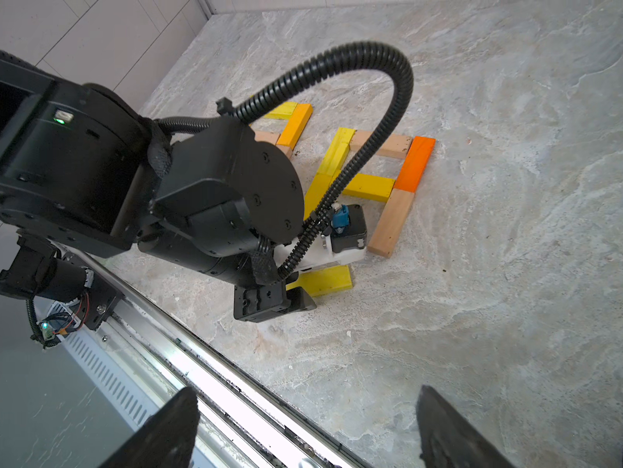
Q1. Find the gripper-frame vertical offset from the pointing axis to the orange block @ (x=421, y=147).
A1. 42 millimetres up in the wrist view.

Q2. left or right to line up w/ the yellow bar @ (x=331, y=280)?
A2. Should be right.

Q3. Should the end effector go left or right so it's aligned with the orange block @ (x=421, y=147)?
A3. Confirmed: right.

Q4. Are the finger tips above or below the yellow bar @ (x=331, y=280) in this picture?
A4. The finger tips appear below the yellow bar @ (x=331, y=280) in the picture.

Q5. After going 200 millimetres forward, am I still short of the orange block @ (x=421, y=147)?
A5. yes

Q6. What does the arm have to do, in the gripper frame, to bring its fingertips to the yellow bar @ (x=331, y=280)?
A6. Move the gripper 34 millimetres right, 99 millimetres down and 226 millimetres forward.

